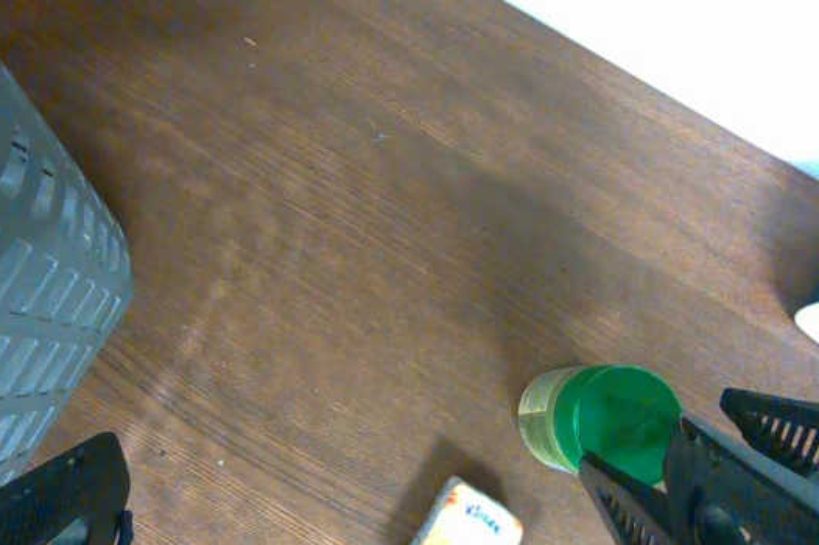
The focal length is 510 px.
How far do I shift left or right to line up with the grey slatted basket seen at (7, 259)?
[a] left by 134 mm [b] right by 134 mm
a
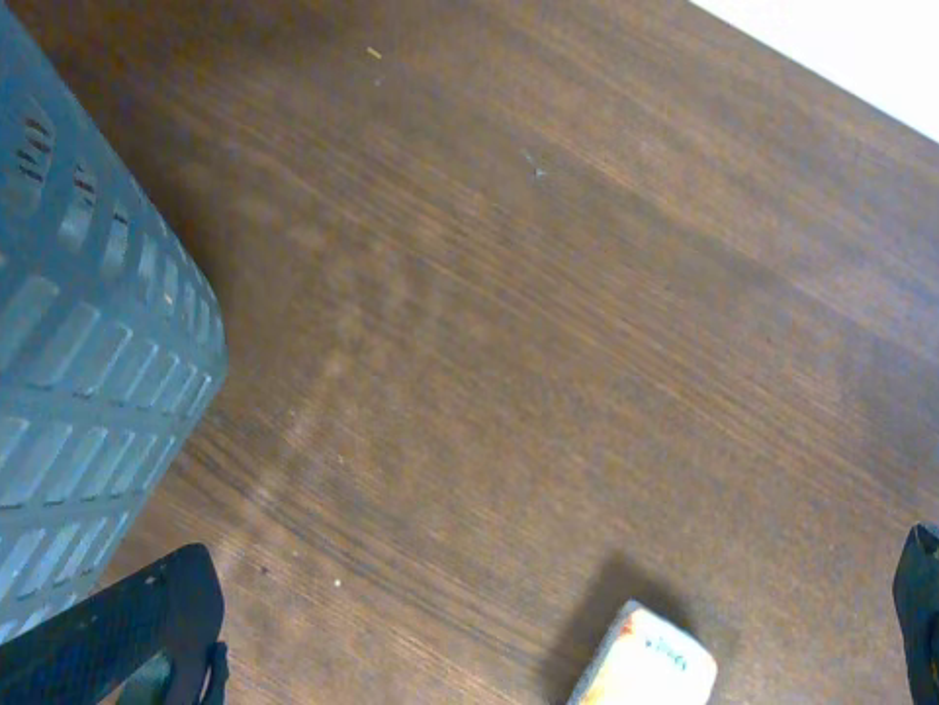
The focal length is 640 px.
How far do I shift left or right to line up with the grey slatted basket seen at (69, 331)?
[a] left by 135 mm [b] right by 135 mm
a
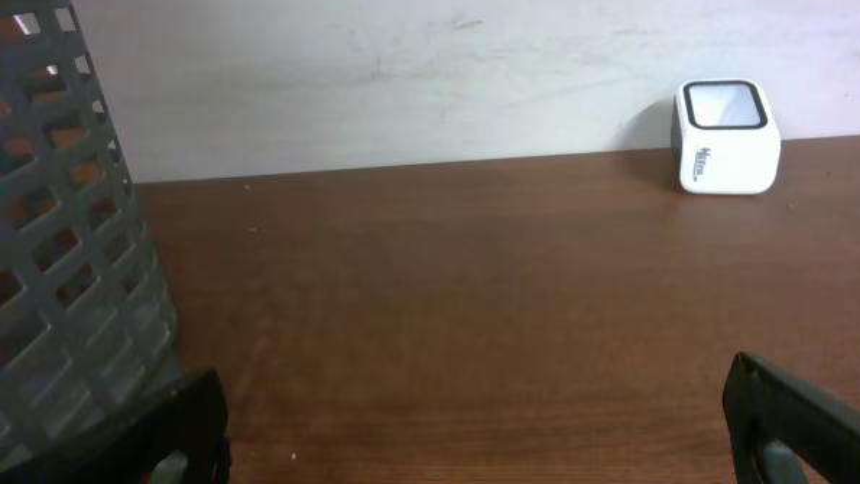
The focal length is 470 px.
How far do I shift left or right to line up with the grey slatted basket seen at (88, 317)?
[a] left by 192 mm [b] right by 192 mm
a
